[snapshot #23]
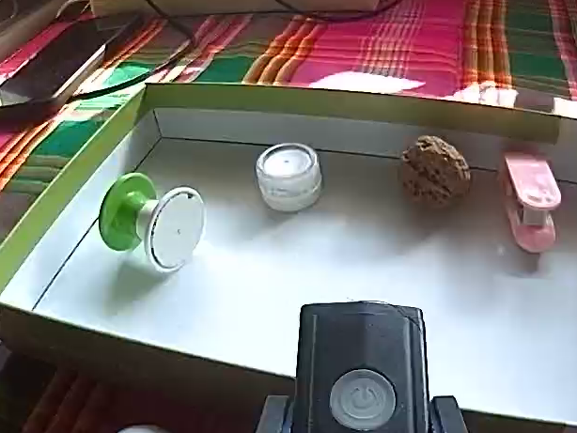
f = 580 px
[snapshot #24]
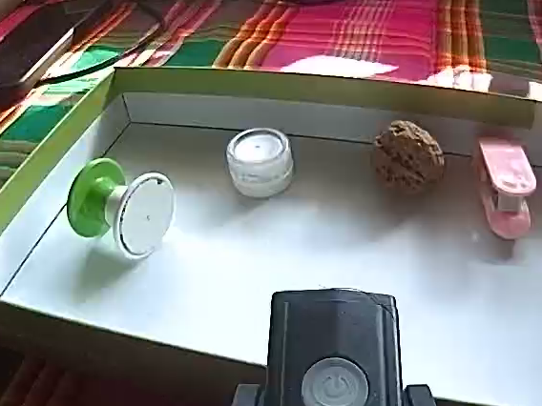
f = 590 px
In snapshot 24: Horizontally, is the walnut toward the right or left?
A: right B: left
A
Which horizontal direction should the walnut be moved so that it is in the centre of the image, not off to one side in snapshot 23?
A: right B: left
B
